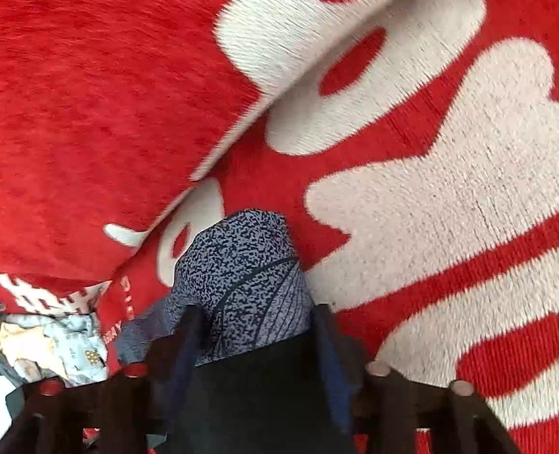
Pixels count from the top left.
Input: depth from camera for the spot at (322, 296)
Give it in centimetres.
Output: It's 14.1 centimetres away.
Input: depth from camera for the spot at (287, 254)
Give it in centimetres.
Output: About 13.4 centimetres from the camera.
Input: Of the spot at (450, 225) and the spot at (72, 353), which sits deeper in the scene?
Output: That's the spot at (72, 353).
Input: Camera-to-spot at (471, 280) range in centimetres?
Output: 9.0 centimetres or so.
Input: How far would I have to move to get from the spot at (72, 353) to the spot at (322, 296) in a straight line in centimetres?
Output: It comes to 83.5 centimetres.
